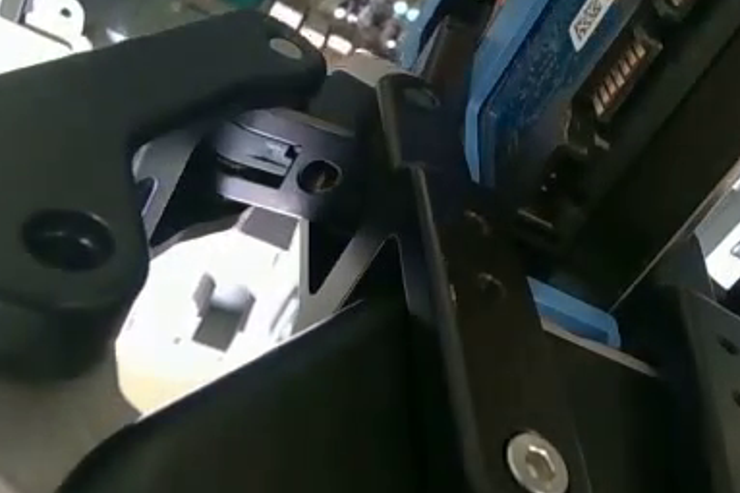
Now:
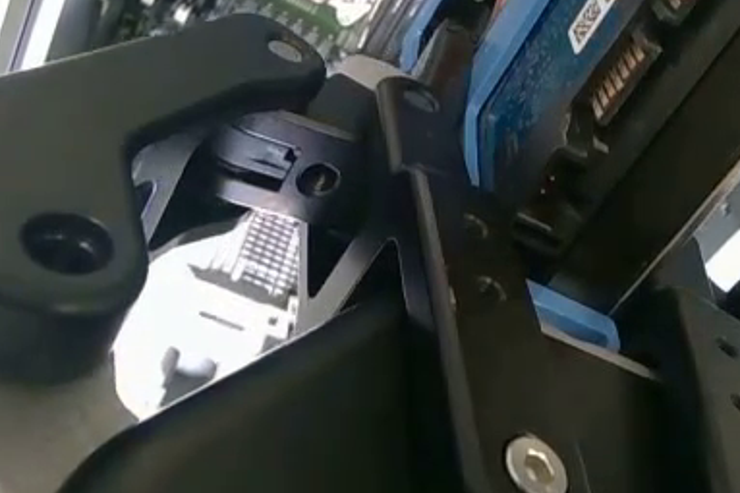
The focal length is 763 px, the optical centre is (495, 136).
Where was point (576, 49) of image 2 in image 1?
moved
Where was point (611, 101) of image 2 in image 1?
moved
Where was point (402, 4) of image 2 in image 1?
out of view
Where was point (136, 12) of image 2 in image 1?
out of view
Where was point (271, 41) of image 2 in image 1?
on the gripper
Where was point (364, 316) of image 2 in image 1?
on the gripper
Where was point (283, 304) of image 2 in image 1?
hidden
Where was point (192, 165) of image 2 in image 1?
on the gripper
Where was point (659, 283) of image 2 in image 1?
on the gripper
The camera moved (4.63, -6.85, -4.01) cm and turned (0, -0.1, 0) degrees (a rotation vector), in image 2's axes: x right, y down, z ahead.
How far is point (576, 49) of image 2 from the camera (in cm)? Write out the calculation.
In image 1: it moved, so can't triangulate
Depth by eye: about 10.4 cm
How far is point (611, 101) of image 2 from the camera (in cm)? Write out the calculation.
In image 1: it moved, so can't triangulate
Depth by eye: about 9.7 cm
